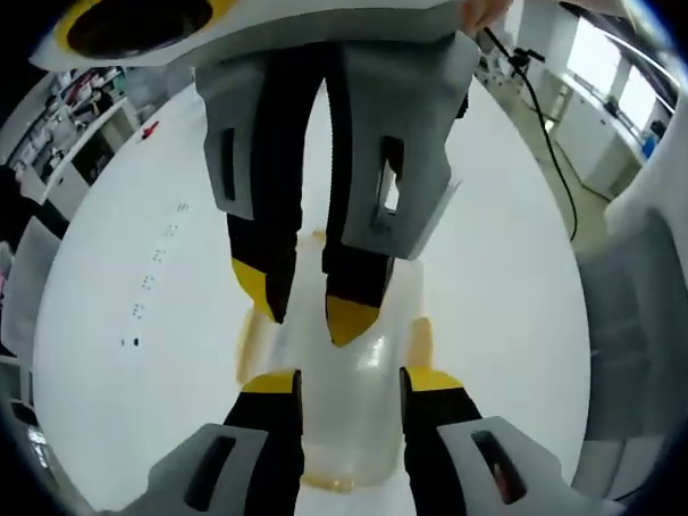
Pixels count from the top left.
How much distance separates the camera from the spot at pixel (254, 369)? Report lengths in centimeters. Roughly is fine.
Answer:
It's roughly 20 cm from the lens.
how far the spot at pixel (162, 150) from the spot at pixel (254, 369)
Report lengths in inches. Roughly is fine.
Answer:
22 in
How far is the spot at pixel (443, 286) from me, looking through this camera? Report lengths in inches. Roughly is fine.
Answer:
9 in or so.
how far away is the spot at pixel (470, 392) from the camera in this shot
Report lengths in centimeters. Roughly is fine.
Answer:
The spot at pixel (470, 392) sits about 18 cm away.
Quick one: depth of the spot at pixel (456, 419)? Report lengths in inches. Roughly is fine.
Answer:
It's about 2 in away.
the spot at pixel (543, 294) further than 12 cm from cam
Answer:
yes
